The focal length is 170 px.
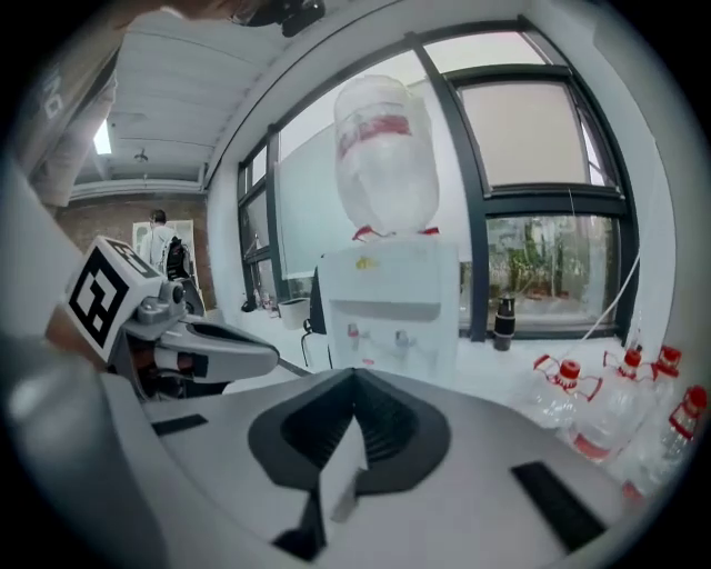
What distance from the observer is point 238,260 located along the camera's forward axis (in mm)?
2051

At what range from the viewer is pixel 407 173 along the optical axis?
0.298 metres

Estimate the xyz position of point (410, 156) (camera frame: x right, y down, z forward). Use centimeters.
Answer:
(10.9, -26.9, 28.7)

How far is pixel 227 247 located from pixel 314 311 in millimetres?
1849

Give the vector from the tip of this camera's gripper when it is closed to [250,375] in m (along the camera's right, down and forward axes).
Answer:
(-0.090, 0.027, 0.020)

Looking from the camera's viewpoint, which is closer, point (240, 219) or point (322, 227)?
point (322, 227)

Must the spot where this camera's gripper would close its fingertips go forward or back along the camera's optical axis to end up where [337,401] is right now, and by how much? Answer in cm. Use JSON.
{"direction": "back", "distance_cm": 2.3}

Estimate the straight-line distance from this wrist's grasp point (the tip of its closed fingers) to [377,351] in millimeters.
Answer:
292

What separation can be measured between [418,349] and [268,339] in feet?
4.924

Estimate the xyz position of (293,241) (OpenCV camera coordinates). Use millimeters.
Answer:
(-598, -421, 1496)

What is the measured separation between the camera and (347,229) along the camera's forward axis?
1.149 metres

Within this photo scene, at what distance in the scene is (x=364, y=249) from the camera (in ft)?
1.011

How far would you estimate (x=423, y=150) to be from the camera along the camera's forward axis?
0.290 metres

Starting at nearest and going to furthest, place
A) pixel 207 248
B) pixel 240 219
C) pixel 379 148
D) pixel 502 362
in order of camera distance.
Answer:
pixel 379 148 < pixel 502 362 < pixel 240 219 < pixel 207 248

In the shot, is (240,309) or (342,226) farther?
(240,309)

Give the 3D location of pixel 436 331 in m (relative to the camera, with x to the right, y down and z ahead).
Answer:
(0.144, 0.083, 0.286)

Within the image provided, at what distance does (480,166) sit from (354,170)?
0.733 metres

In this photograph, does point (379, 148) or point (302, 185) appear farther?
point (302, 185)

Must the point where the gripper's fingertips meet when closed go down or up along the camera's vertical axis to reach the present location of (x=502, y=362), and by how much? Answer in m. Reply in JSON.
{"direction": "down", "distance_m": 0.270}

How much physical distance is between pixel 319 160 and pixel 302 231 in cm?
62.1

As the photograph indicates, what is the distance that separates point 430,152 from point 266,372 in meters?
0.491

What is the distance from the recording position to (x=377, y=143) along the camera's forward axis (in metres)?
0.285

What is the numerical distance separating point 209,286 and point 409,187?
3.568 m

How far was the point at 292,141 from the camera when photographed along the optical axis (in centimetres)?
133.9

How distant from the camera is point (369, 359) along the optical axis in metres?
0.392

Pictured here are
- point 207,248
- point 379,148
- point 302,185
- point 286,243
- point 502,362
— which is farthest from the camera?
point 207,248

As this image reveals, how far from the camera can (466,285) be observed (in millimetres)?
809
